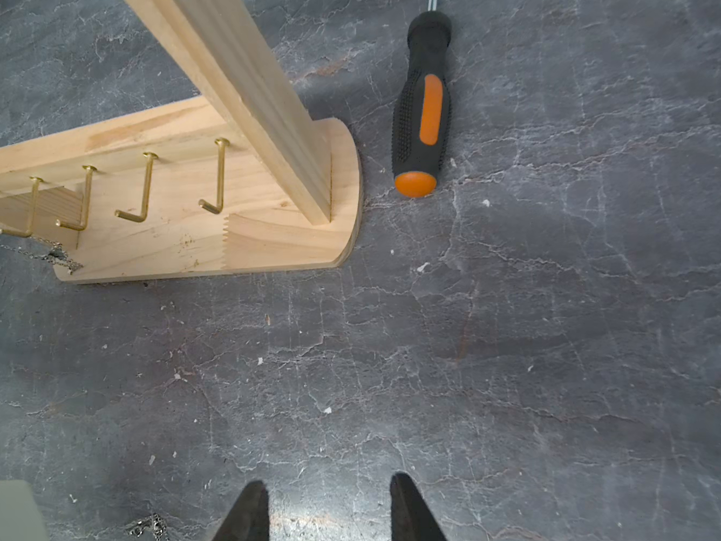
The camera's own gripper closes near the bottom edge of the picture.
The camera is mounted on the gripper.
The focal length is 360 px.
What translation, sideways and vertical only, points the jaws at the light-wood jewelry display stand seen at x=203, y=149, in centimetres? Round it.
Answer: left 6 centimeters, up 7 centimeters
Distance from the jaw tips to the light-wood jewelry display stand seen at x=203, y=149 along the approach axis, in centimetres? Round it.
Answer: about 12 centimeters
